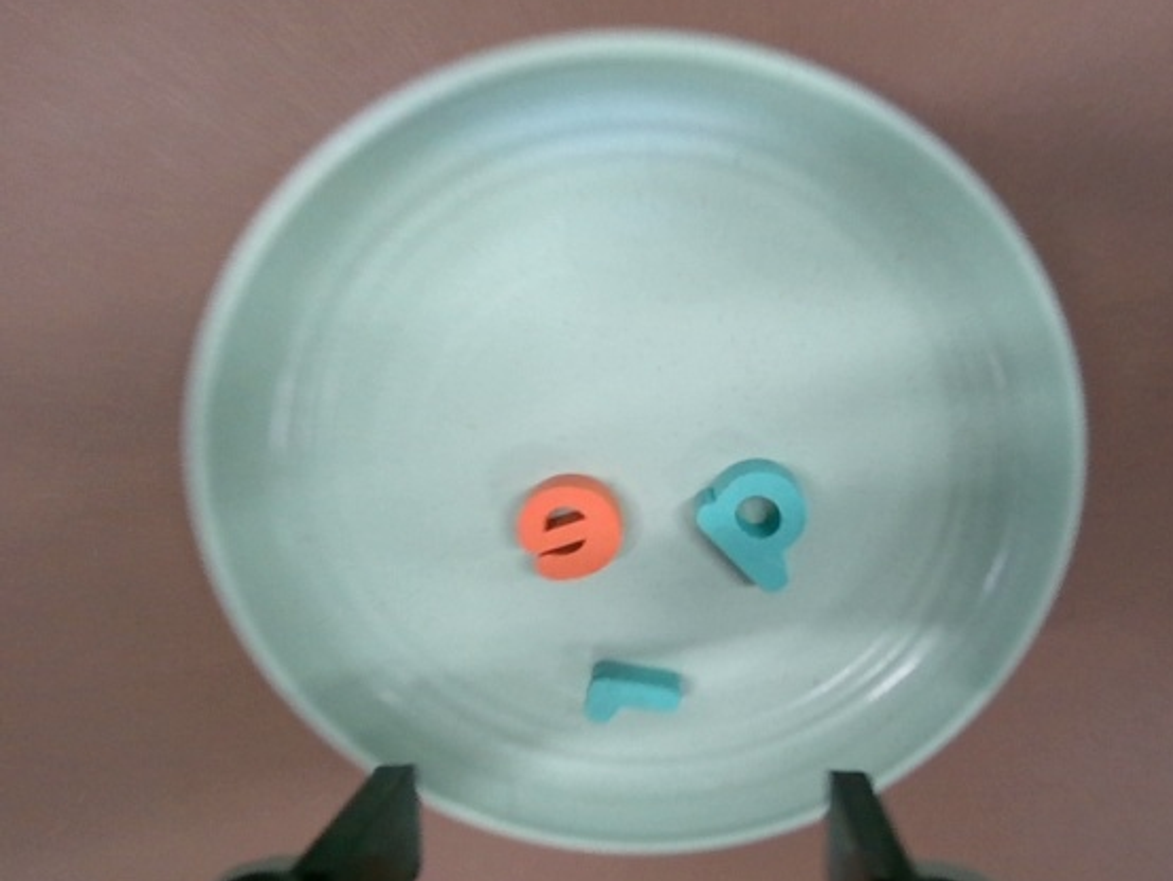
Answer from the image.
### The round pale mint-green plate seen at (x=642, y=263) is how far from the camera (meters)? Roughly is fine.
Around 0.18 m

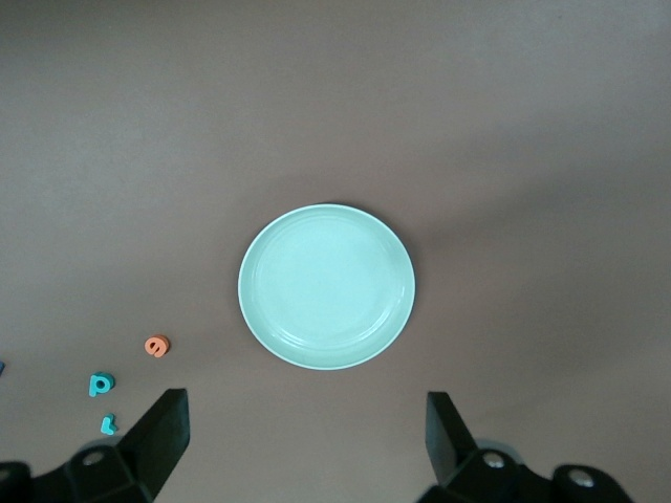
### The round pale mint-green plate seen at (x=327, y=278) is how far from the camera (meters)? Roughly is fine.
Around 0.47 m

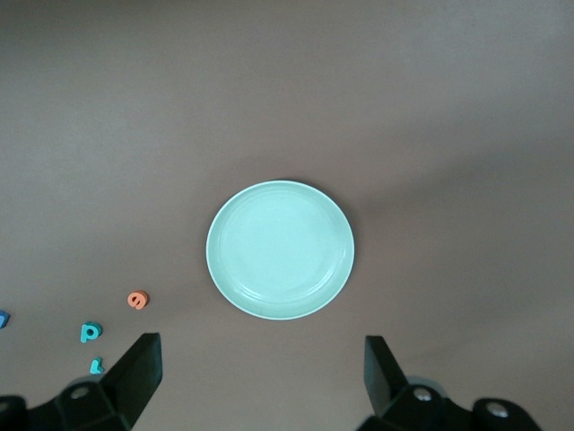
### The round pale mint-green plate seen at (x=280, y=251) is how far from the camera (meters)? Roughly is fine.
Around 0.49 m

